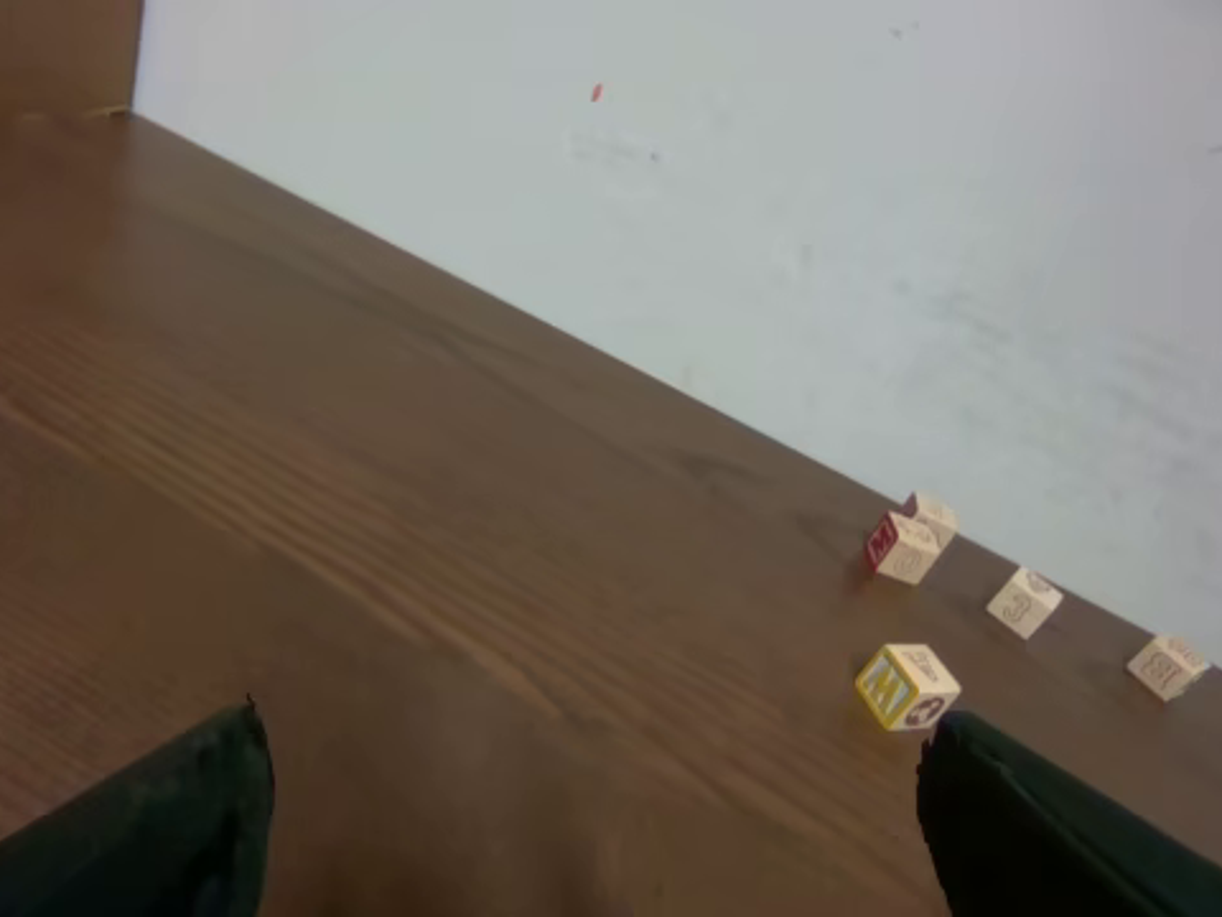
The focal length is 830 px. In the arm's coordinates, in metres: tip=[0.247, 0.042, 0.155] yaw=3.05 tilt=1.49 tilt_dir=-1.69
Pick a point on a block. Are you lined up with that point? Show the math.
Block: at (907, 686)
Where the gripper would land if it went straight down: below the image
Error right in the image ≈ 0.218 m
Error up in the image ≈ 0.218 m
Image right, in the arm's axes = (cos(yaw), sin(yaw)) = (cos(3.05), sin(3.05)) = (-0.996, 0.091)
Image up, in the arm's axes = (-sin(yaw), cos(yaw)) = (-0.091, -0.996)
Move = error right * image right + error up * image up = 0.218 * (-0.996, 0.091) + 0.218 * (-0.091, -0.996) = (-0.237, -0.197) m
New position = tip + move = (0.247, 0.042) + (-0.237, -0.197) = (0.010, -0.155) m
Length of the move = sqrt((-0.237)^2 + (-0.197)^2) = 0.308 m
Lined up (within 0.02 m)? 0.308 >= 0.02, so no
